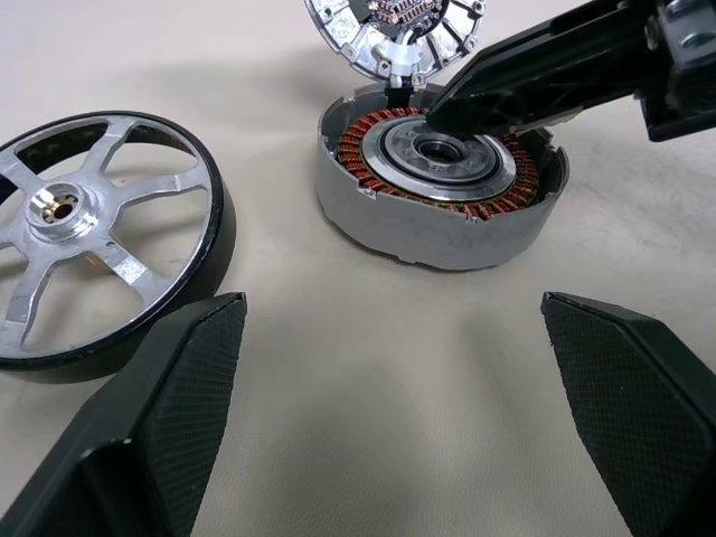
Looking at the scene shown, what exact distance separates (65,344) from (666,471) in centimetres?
13.7

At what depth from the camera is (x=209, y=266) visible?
5.06 inches

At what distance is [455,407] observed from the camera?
11.7 cm

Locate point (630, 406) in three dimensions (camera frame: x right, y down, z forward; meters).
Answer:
(0.044, 0.022, 0.071)

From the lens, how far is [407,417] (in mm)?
114

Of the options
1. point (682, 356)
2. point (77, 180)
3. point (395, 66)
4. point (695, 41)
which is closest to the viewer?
point (682, 356)

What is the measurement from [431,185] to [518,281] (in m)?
0.044

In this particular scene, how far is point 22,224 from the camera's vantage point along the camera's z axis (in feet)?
0.417

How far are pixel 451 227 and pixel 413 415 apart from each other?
0.055 m

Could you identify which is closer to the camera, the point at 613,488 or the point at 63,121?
the point at 613,488

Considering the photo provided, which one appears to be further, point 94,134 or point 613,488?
point 94,134

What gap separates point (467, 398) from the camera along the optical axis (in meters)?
0.119

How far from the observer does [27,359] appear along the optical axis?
4.14 inches

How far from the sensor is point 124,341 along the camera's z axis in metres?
0.111

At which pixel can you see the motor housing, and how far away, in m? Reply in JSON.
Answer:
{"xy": [436, 185], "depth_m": 0.146}

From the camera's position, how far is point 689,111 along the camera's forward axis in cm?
10.9

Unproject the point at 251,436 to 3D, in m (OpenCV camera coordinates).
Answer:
(-0.026, 0.040, 0.107)

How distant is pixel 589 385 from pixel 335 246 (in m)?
0.094
